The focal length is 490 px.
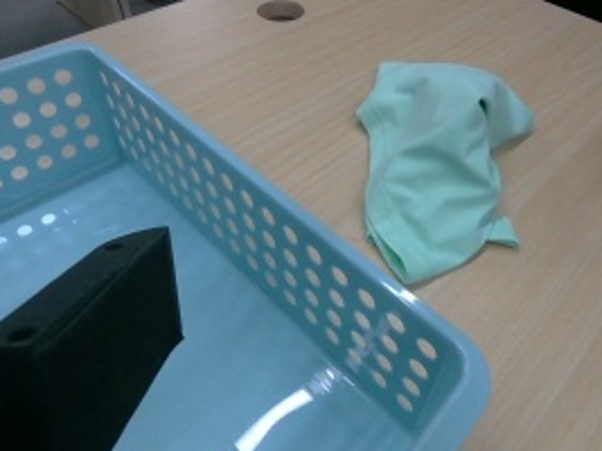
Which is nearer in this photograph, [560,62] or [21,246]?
[21,246]

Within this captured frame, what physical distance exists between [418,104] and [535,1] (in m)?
0.328

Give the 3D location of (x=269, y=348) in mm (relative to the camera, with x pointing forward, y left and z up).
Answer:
(252, 15, -62)

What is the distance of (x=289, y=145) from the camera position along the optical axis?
36.0 cm

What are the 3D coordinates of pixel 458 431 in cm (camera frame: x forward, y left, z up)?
(14.4, -4.8, -6.2)

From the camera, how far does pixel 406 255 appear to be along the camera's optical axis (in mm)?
279

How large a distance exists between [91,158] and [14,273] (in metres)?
0.088

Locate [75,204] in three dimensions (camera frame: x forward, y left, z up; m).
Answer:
(0.323, 0.140, 0.014)

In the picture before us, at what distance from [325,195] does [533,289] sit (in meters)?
0.142

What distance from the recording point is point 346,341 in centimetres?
22.5

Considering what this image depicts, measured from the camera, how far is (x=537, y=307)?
26.4 cm

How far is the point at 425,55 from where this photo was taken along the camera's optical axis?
44.7 centimetres

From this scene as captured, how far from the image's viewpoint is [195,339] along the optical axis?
0.843ft

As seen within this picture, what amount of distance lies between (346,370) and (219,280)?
0.088m

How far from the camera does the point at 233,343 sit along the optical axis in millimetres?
255

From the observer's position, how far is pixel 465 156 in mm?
280

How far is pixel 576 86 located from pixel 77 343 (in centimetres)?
46.6

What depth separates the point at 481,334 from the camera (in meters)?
0.255

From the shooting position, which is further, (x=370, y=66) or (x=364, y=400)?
(x=370, y=66)

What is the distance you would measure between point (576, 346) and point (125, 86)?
0.283 m

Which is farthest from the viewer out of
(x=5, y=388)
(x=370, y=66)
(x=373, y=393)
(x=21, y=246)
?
(x=370, y=66)

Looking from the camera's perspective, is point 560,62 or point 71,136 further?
point 560,62

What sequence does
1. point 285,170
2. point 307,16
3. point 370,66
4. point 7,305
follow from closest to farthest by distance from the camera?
point 7,305 → point 285,170 → point 370,66 → point 307,16
